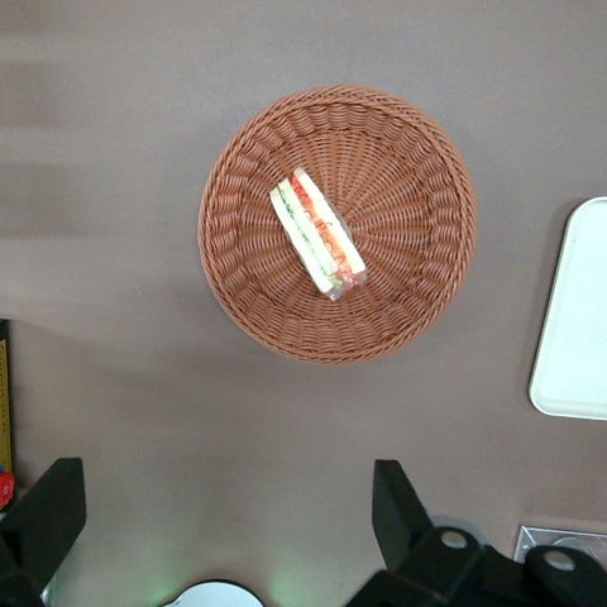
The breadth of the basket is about 0.29 m.
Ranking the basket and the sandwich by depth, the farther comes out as the basket.
